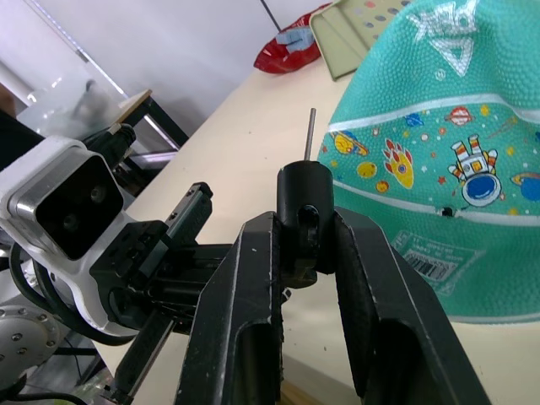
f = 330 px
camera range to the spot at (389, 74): 6.7 in
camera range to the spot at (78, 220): 6.2 in
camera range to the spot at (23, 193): 5.4 in
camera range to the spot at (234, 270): 2.8 in
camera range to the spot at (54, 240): 5.8 in
